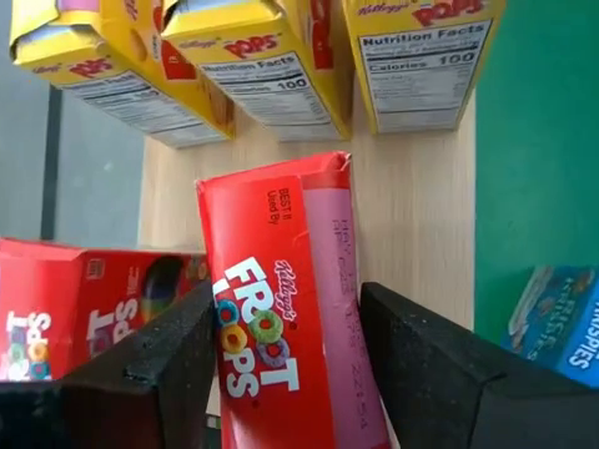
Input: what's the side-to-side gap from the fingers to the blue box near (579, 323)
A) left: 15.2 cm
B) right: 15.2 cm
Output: B) right: 15.2 cm
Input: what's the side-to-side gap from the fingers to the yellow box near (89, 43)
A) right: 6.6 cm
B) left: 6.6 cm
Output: B) left: 6.6 cm
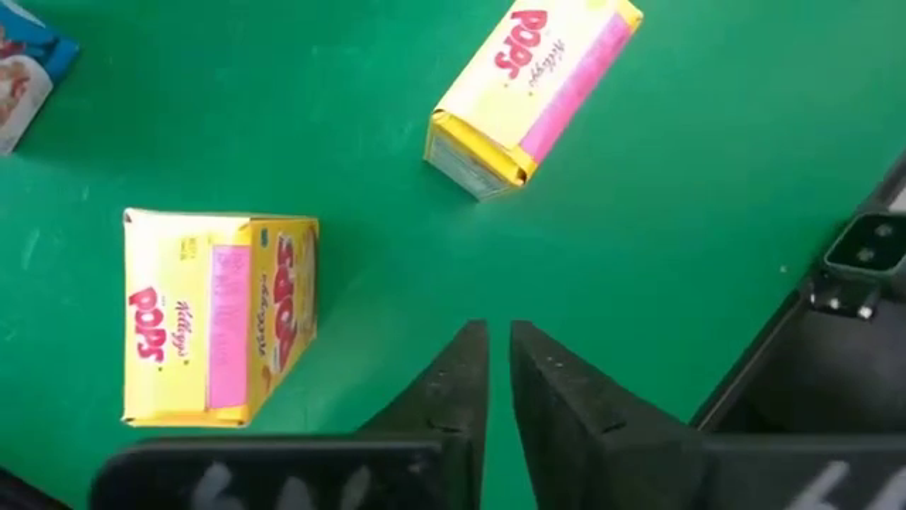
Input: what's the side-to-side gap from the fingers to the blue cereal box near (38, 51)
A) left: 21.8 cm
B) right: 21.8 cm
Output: A) left: 21.8 cm
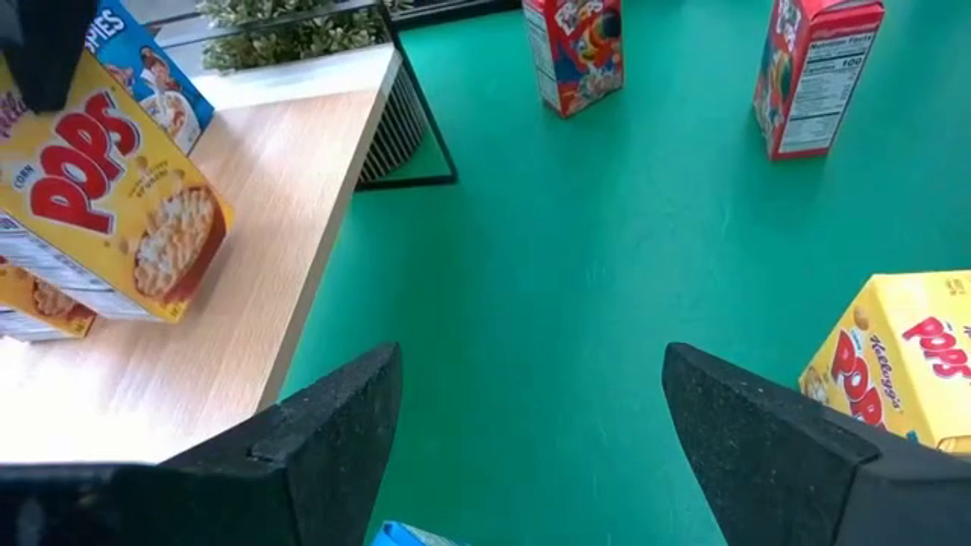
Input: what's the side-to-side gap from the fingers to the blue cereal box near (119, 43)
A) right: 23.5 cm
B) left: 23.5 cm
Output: B) left: 23.5 cm
